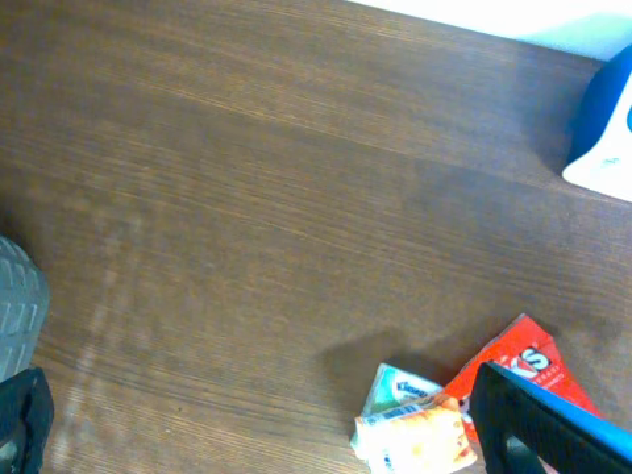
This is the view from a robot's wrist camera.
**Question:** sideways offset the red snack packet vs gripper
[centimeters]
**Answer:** 22.1 cm right

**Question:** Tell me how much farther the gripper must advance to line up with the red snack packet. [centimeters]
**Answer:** 21.4 cm

